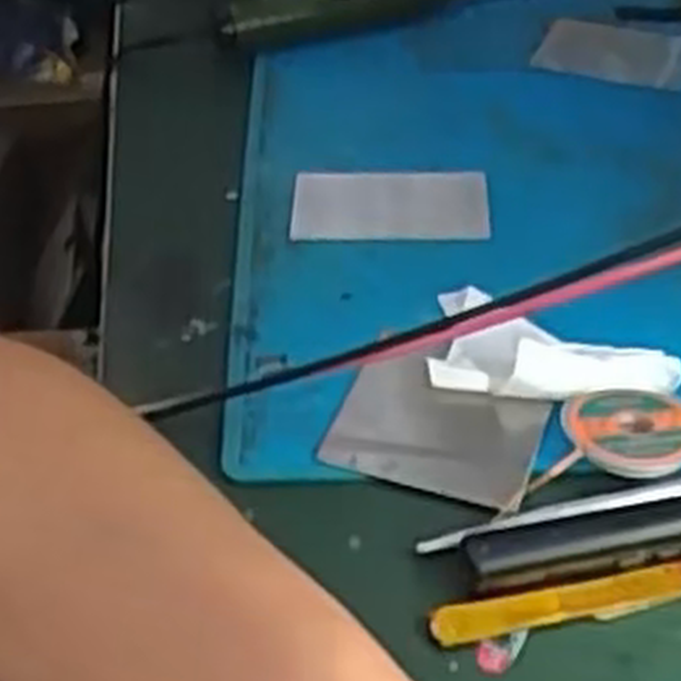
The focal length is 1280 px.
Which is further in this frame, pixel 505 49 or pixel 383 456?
pixel 505 49

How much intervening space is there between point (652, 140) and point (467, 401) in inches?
7.44

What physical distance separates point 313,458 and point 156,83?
0.823ft

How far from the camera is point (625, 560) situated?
389 millimetres

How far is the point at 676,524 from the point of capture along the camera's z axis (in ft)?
1.29

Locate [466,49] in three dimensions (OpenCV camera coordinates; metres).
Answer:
(0.064, -0.148, 0.642)

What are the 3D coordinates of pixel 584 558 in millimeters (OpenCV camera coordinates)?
(72, 64, 388)

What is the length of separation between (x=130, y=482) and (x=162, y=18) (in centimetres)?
39.4

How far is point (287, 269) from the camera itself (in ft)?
1.67

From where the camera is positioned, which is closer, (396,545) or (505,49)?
(396,545)

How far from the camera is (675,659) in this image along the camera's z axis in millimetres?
372

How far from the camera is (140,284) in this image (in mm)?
513

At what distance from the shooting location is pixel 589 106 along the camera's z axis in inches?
23.45

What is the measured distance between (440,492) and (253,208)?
0.17 meters

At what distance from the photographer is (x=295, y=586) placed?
29.8 cm

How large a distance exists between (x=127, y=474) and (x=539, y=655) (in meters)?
0.13

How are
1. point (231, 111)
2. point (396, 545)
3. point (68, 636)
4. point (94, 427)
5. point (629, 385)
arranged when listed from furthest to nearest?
point (231, 111), point (629, 385), point (396, 545), point (94, 427), point (68, 636)

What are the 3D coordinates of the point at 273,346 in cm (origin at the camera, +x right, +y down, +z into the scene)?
(-2.5, 0.2, 48.3)

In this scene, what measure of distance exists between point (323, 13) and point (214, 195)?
0.525 ft

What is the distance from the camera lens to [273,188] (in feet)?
1.81

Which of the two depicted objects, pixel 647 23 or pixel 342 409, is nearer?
pixel 342 409

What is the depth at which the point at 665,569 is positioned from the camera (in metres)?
0.39

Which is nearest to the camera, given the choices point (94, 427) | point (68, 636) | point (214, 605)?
point (214, 605)
